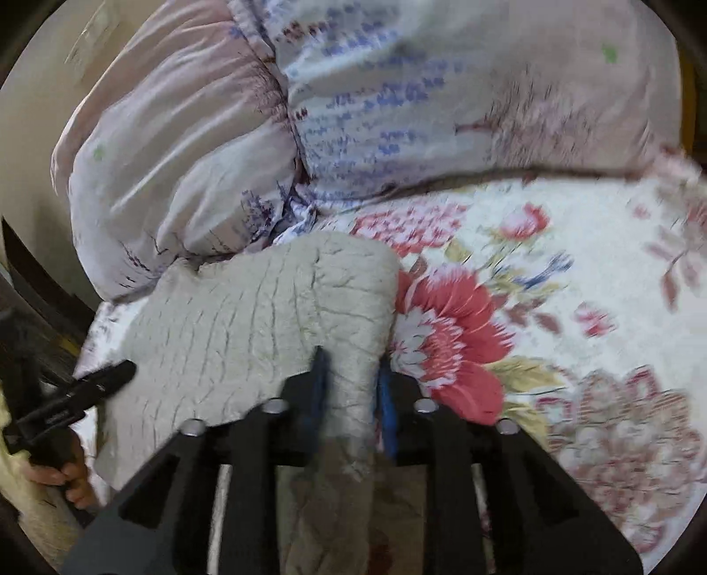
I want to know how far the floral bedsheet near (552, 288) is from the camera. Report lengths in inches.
5.1 in
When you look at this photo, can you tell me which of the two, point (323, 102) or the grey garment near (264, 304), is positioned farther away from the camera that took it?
point (323, 102)
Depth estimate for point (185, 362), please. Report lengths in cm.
13.2 cm
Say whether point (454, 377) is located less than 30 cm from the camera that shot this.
yes
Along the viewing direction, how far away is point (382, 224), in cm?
21.7 cm
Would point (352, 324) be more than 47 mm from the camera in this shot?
yes
